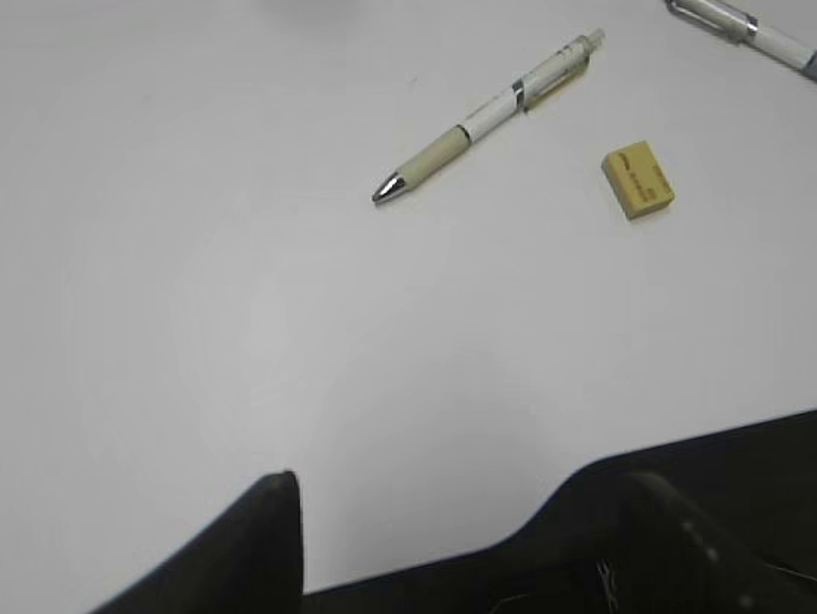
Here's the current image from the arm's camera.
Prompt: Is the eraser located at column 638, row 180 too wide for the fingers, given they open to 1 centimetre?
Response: yes

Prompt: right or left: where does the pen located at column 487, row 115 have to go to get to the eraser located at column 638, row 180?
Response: right

